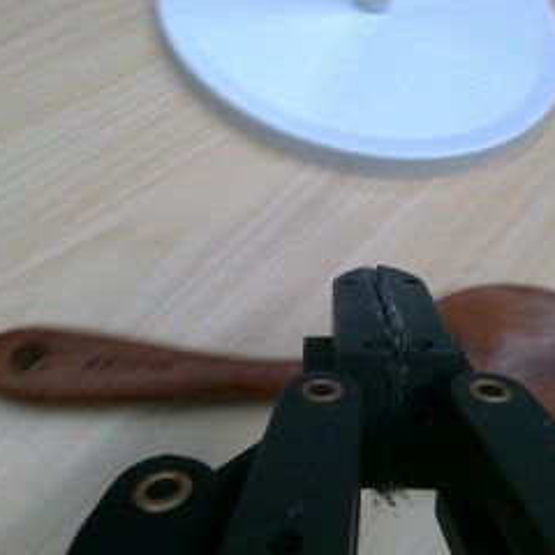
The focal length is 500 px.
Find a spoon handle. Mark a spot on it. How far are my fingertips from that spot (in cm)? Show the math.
Where the fingertips would meet: pixel (373, 311), depth ~ 11.4 cm
Spoon handle: pixel (42, 364), depth ~ 14.3 cm
Ahead = object depth - fingertip depth = 14.3 - 11.4 = 2.9 cm
Right of the fingertips ~ -9.2 cm
Down from the fingertips ~ 1.7 cm
Straight-line distance = sqrt(ahead**2 + right**2 + down**2) = sqrt(2.9**2 + (-9.2)**2 + 1.7**2) = 9.8 cm
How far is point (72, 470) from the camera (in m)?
0.14
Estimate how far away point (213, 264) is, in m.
0.18
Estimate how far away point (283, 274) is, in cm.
18.4
